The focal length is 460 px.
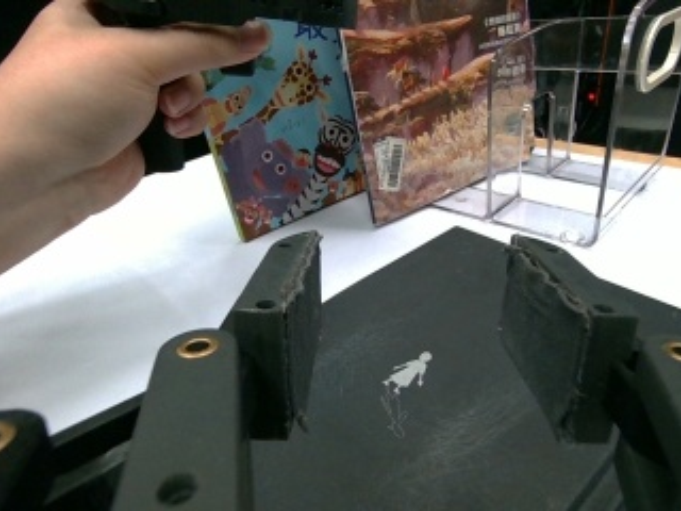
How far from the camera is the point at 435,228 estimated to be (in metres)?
0.35

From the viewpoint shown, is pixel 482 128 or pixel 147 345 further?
pixel 482 128

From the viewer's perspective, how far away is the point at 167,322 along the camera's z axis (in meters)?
0.30

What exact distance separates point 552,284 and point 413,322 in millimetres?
125

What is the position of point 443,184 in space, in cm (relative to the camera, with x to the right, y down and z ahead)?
(8.8, -6.0, 38.6)

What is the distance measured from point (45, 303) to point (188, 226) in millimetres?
123

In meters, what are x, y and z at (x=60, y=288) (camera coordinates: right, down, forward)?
(-0.207, 0.025, 0.359)

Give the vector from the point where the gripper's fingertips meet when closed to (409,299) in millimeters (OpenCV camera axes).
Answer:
(16, 14, 106)

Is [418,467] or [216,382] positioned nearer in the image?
[216,382]

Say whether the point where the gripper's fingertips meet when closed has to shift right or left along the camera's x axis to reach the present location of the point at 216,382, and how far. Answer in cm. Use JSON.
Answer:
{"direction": "left", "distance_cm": 3.4}

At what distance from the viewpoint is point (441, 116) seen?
0.37 m

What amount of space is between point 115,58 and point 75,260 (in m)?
0.24

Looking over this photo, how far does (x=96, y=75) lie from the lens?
0.21 metres

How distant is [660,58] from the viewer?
0.911 ft

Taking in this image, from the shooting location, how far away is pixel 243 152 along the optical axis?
1.167ft

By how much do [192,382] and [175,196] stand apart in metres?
0.46

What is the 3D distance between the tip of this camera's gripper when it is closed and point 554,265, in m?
0.04

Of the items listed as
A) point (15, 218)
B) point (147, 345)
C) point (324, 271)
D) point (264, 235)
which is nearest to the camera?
point (15, 218)

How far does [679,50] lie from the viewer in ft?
0.97

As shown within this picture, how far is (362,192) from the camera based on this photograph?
428 mm

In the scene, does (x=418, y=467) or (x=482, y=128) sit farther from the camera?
(x=482, y=128)

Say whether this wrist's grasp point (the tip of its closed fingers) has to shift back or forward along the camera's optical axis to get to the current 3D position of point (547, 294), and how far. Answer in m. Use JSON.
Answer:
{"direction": "back", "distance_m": 0.029}

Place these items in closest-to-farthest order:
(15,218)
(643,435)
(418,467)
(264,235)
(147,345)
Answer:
(643,435) < (418,467) < (15,218) < (147,345) < (264,235)

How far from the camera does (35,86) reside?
0.662 ft

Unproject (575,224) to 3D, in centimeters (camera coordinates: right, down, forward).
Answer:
(16.7, -2.2, 31.5)

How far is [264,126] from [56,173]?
0.551 feet

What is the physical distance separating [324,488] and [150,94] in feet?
0.62
